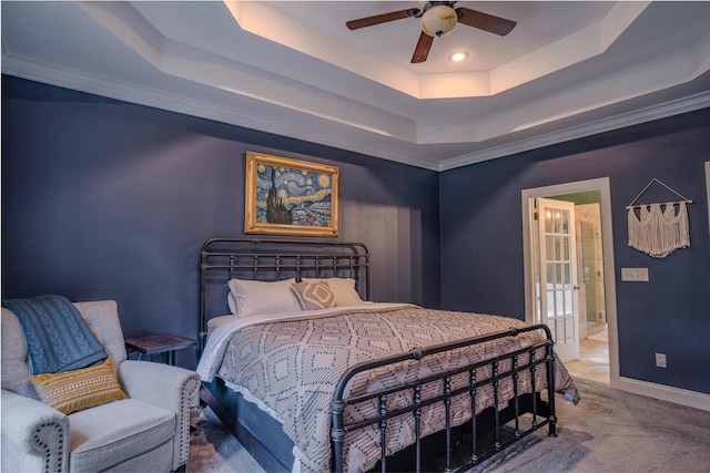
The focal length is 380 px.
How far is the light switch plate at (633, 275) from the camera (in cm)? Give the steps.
Opposite edges: (621, 275), (648, 275)
Real size ≈ 25.9 cm
Size in the image = 648 - 621 = 27 px
Depth = focal length · real size / size in the image = 380 · 25.9 / 27 = 364.5 cm
